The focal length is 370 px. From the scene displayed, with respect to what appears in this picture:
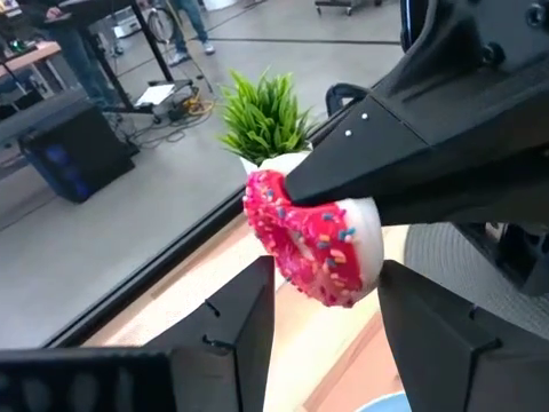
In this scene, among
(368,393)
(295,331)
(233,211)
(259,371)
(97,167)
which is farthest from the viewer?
(97,167)

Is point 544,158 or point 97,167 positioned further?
point 97,167

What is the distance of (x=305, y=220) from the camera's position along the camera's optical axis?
100 millimetres

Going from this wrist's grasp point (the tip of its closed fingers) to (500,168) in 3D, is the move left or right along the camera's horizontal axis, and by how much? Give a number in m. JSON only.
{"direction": "right", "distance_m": 0.048}

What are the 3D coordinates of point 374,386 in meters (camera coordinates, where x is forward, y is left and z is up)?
(0.312, -0.086, -0.156)

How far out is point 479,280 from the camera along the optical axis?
371 mm

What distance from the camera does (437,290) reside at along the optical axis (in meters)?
0.083

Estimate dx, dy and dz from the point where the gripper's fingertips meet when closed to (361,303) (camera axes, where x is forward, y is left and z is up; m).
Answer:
(0.269, -0.074, -0.081)

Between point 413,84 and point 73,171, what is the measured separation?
2.731 meters

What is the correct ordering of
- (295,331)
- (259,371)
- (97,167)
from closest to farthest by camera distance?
(259,371)
(295,331)
(97,167)

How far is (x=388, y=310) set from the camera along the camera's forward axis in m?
0.094

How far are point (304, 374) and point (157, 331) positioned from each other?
192 millimetres

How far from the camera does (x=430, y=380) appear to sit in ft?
0.240

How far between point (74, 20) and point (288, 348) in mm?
3024

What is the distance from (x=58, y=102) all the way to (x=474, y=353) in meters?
3.035

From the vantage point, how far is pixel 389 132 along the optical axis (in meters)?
0.097

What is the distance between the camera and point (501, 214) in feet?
0.352

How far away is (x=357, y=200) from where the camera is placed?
0.098 m

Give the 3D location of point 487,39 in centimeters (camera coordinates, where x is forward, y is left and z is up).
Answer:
(9.6, -5.8, 4.5)

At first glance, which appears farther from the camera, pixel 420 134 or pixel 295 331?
pixel 295 331

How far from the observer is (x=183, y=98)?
3.168 metres

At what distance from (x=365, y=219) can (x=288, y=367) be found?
30.0 cm

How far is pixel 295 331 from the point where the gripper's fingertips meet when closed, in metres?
0.294

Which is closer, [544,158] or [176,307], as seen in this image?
[544,158]

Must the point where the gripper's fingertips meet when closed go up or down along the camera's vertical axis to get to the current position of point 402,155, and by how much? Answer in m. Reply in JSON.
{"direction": "up", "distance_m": 0.033}

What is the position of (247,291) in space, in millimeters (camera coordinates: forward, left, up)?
(81, 6, -19)

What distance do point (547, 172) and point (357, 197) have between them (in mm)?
56
